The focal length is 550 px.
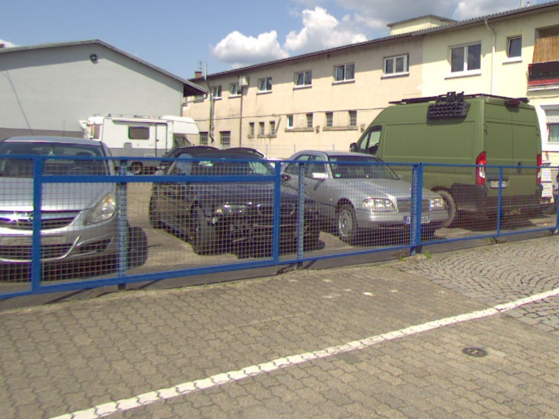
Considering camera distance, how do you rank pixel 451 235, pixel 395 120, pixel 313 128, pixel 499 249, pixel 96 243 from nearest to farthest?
pixel 96 243
pixel 499 249
pixel 451 235
pixel 395 120
pixel 313 128

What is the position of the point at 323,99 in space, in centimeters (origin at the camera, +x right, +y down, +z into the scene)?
(266, -634, 3235)

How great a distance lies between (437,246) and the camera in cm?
829

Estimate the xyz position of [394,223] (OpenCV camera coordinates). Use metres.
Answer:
(1.74, 0.21, 8.15)

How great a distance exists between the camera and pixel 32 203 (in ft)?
19.1

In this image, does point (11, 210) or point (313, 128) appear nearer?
point (11, 210)

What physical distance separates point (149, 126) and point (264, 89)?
12586 millimetres

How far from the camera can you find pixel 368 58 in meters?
28.8

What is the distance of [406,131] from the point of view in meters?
11.4

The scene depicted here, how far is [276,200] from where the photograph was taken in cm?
614

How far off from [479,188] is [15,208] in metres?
6.23

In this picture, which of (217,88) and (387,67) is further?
(217,88)

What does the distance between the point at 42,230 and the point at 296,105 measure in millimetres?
29955

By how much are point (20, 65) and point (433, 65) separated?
21.8 metres

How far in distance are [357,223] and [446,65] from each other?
1839 cm

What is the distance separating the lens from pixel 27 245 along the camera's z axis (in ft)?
16.8

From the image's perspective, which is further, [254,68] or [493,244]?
[254,68]

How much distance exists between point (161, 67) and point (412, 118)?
86.1 ft

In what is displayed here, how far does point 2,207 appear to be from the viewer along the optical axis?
5.80 metres

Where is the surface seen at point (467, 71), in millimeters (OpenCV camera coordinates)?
(8442, -5920, 23307)

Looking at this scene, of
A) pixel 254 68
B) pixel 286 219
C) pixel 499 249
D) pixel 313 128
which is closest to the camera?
pixel 286 219

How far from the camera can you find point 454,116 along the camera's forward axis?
10188 millimetres

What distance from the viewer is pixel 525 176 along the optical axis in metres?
8.93
